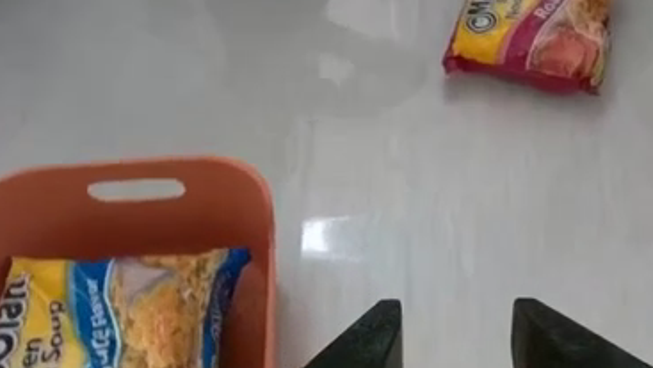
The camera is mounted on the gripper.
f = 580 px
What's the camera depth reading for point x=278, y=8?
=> 46.9 centimetres
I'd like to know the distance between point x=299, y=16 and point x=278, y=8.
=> 2.1 centimetres
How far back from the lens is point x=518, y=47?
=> 37.6 centimetres
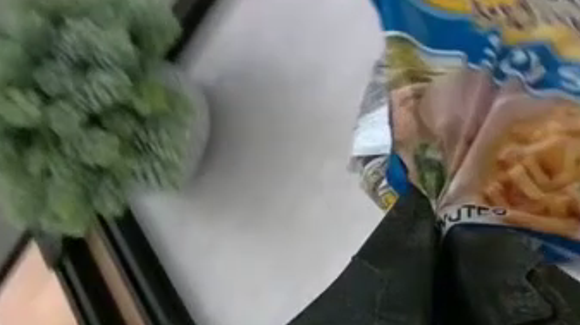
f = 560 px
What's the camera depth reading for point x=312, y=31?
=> 35.5 centimetres
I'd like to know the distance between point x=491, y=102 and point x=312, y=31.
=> 26.1 centimetres
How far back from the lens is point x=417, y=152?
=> 10.0 centimetres
